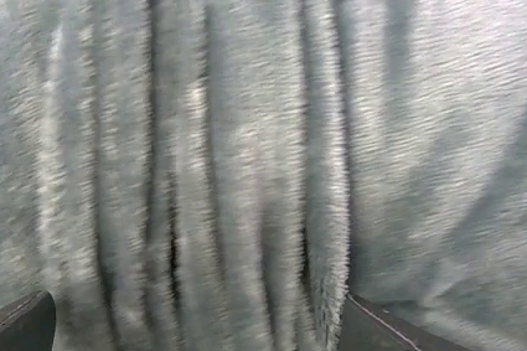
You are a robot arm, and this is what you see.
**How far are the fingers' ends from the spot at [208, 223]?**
Approximately 2.5 centimetres.

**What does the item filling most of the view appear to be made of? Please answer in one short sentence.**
It appears to be made of a soft, plush fabric.

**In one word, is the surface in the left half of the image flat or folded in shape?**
Folded

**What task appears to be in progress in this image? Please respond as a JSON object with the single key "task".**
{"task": "handling a piece of cloth"}

